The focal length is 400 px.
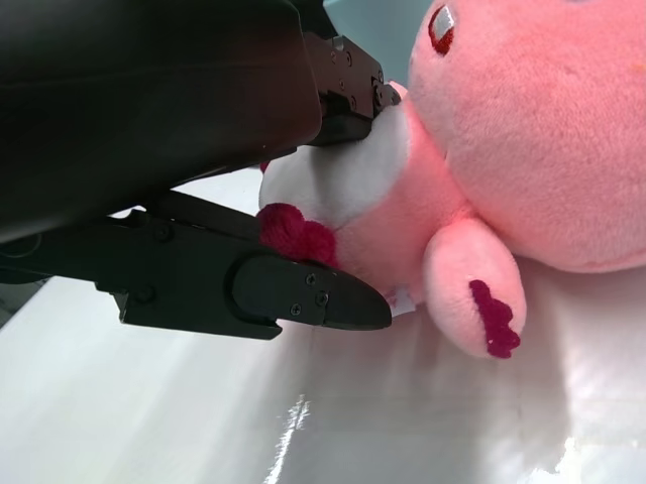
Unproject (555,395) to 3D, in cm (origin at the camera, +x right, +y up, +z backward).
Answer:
(6.9, -4.7, -12.1)

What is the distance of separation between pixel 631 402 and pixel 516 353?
3.3 cm

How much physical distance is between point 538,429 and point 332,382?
0.07 m

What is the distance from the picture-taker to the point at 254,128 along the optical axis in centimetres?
7.6

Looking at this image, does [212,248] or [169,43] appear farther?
[212,248]

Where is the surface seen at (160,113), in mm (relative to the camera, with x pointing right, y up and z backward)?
(-27, 21, -64)

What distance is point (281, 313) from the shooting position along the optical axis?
0.10 metres

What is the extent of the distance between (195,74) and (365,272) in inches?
3.35

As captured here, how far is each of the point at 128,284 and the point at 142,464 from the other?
13.8cm

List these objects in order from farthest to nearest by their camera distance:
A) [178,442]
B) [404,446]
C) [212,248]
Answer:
[178,442] → [404,446] → [212,248]

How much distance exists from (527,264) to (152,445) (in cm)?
18.3

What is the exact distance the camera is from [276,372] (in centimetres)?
17.8

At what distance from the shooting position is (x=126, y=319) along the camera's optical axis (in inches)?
3.21

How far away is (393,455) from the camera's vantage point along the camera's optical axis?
12.8 centimetres

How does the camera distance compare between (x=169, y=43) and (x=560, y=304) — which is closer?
(x=169, y=43)

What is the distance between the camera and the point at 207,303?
92 mm

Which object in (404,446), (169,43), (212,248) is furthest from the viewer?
(404,446)

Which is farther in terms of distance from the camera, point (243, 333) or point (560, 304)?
point (560, 304)

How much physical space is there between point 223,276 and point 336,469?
0.273 feet

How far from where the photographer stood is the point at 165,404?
198 millimetres

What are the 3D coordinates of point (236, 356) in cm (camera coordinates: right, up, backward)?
(-4.6, -5.7, -19.9)

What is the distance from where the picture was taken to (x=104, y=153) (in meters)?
0.06

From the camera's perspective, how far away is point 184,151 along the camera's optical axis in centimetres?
6.8
